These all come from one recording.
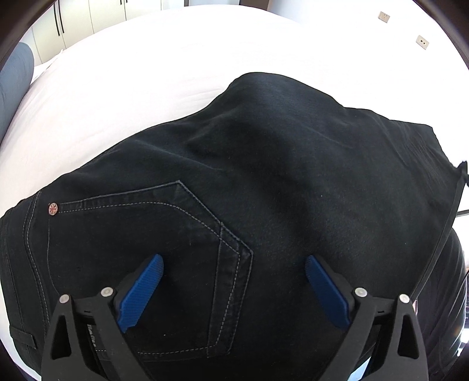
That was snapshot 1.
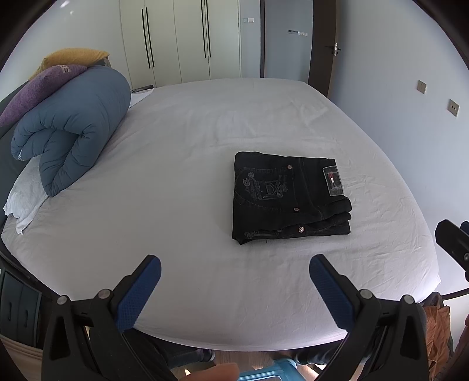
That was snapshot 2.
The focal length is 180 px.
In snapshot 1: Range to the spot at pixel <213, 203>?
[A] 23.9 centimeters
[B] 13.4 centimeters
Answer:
B
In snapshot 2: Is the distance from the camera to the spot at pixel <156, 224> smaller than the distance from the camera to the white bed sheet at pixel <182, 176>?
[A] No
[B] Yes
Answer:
B
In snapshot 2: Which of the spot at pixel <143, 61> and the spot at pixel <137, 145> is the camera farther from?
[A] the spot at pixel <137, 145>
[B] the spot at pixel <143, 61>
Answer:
B
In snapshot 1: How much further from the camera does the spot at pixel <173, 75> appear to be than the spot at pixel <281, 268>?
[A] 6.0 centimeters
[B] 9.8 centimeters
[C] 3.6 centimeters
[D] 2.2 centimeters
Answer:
B
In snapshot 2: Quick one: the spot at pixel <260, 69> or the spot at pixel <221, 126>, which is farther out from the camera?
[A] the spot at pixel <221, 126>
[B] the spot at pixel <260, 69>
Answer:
B
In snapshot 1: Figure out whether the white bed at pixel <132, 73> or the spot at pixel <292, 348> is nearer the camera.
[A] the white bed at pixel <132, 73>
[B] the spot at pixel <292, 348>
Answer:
B
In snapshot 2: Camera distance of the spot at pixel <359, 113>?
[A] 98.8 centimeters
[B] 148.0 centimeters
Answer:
B
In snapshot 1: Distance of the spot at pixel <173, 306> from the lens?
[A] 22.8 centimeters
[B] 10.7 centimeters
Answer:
B
